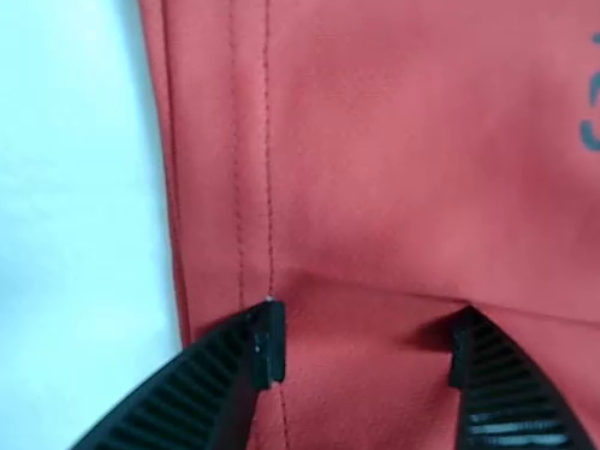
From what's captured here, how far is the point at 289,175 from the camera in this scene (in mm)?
107

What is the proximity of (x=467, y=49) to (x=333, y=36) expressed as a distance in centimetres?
2.5

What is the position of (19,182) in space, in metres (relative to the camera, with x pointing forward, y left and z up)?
(0.113, 0.058, 0.009)

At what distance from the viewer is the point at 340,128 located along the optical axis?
0.105m

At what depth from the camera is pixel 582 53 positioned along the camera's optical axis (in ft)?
0.333

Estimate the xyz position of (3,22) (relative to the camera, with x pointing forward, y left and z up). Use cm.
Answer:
(10.4, 5.6, 3.8)

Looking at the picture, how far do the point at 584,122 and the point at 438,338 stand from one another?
5.3 cm

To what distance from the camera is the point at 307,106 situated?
104 millimetres

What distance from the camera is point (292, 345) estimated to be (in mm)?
121

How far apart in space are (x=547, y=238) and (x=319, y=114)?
0.054 metres

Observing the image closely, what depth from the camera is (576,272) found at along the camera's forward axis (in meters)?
0.114

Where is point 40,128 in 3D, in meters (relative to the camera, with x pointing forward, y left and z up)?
(0.110, 0.052, 0.019)

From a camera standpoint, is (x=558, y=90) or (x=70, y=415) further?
(x=70, y=415)

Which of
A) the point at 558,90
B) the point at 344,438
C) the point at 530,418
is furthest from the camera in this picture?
the point at 344,438

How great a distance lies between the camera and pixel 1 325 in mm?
124

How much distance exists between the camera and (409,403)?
4.92 inches

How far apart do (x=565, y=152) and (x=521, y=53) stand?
0.83 inches

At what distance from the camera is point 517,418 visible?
0.274 ft

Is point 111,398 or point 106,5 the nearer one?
point 106,5

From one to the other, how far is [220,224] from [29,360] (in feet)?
0.193

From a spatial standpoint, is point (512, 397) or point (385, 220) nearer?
point (512, 397)

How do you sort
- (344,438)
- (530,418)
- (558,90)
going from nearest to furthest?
(530,418), (558,90), (344,438)
